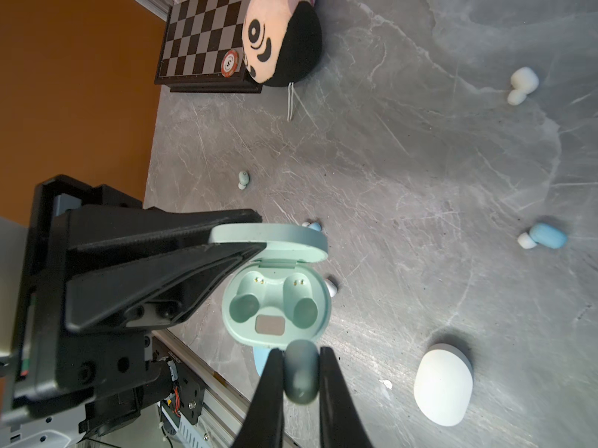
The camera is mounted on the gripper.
1. Please give distance of the point at (145, 281) from the point at (379, 160). In mm, please. No need to be exact. Leave out the unit.
252
2. Which of the point at (371, 293) and the point at (145, 281) is the camera farther from?
point at (371, 293)
3. depth from camera for the point at (110, 42)
In mm, please. No need to be exact. Leave out the unit.
584
4. From the point at (596, 132), how far is the point at (291, 246)? In mm, please. No need to be exact. Leave out the unit.
251
5. Calculate the distance from the point at (110, 42) to the point at (498, 208). In mm, please. No need to be exact. Leave out the unit.
815
6. Along the viewing direction, how far away is the point at (498, 208)? In mm, please. No need to be exact. Leave out the unit.
217
